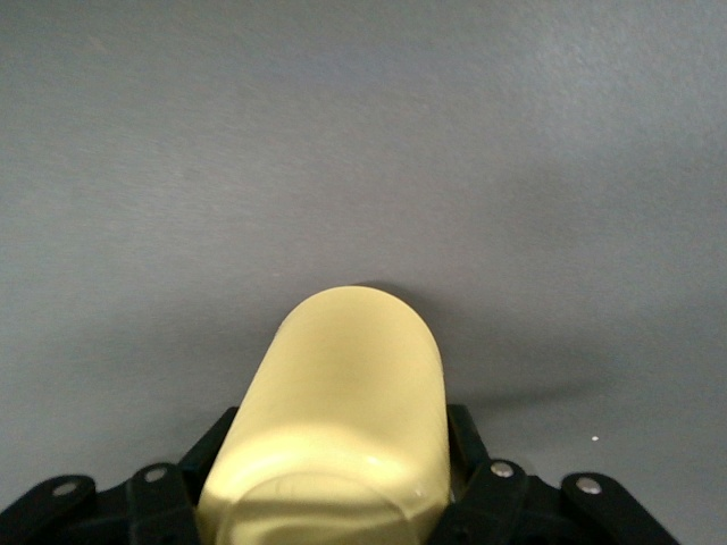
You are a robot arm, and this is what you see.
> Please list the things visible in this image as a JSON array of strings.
["yellow cup-like object", "black gripper jaws with metal fasteners", "grey surface"]
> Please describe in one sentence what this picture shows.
A smooth, pale yellow, cup-like object sits between the black jaws of a gripper, in front of a plain grey surface.
> i need the depth for point (315, 475)
Close to 10.2cm.
> What's the z-distance of point (628, 182) from the camera?
Roughly 16.0cm from the viewpoint.
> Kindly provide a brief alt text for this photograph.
Yellow cup-like object between black gripper jaws
> Estimate how far from the lens point (585, 479) is.
Point (585, 479) sits about 10.3cm away.
